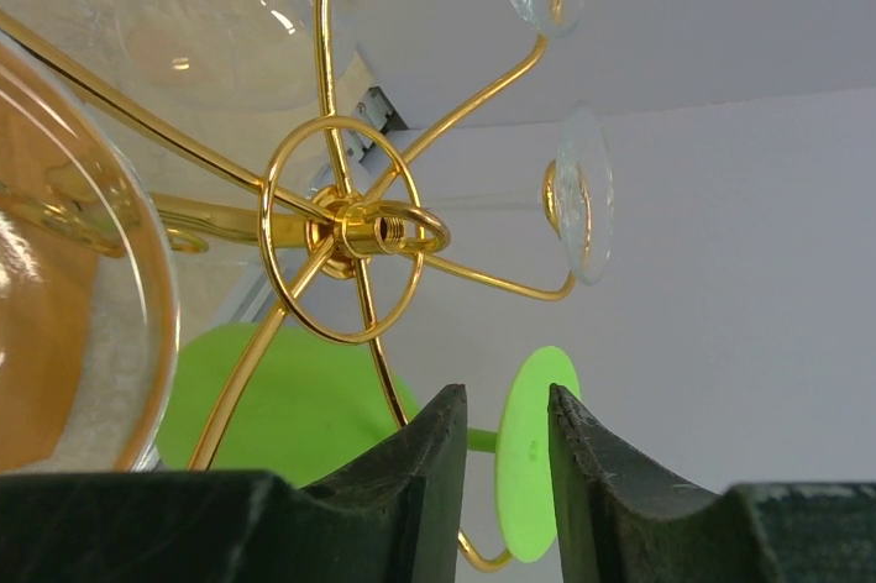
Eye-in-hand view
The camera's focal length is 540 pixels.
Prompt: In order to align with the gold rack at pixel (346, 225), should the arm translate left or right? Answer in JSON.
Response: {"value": "left"}

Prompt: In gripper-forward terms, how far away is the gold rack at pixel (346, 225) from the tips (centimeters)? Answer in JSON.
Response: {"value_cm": 2.3}

